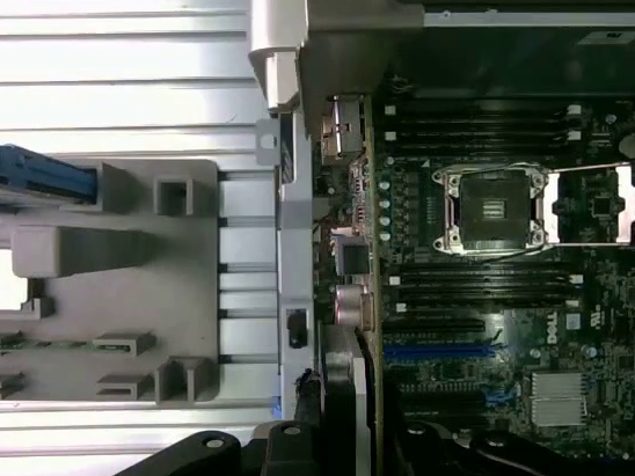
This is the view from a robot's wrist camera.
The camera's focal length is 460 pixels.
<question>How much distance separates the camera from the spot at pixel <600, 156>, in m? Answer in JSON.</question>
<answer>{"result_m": 0.373}</answer>
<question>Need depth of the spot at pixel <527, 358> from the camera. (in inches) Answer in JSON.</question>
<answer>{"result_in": 14.7}</answer>
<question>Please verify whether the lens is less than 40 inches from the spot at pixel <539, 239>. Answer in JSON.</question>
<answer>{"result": true}</answer>
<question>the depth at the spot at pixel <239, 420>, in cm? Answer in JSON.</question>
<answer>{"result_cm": 39.5}</answer>
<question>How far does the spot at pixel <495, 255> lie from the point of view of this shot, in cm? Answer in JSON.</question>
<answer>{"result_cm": 37.3}</answer>
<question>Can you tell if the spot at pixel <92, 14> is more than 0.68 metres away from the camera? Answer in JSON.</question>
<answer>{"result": false}</answer>
